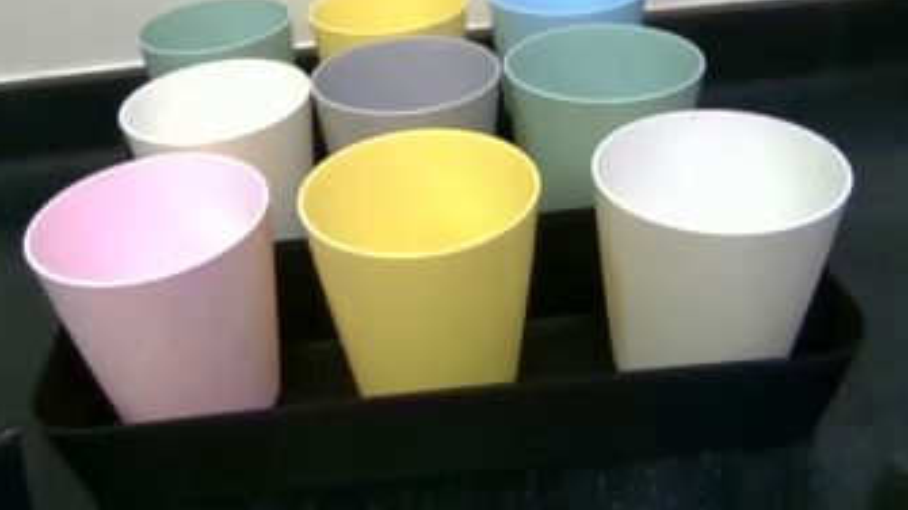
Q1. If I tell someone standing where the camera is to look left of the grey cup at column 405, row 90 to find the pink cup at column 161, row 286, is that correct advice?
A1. Yes.

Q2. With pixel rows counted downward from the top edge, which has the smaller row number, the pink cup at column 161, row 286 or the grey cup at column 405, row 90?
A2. The grey cup.

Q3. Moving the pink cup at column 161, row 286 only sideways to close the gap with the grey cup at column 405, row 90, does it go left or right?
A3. Right.

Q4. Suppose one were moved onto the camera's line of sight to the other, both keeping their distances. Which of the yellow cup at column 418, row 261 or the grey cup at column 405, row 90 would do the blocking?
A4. The yellow cup.

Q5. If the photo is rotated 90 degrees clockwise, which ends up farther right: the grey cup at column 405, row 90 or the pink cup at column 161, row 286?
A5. The grey cup.

